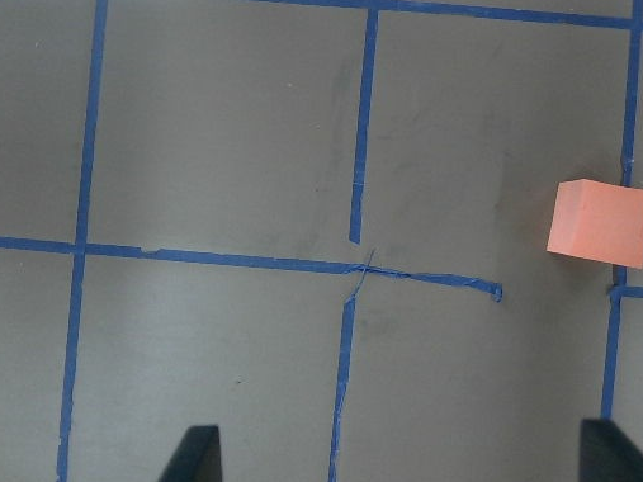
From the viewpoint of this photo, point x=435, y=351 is 52.2 cm away.
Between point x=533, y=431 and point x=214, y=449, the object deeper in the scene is point x=533, y=431.
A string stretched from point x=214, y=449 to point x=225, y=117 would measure 41.9 cm.
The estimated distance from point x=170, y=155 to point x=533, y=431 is 40.6 cm.
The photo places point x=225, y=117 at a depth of 52.6 cm.
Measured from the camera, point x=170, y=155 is 53.0 cm away.
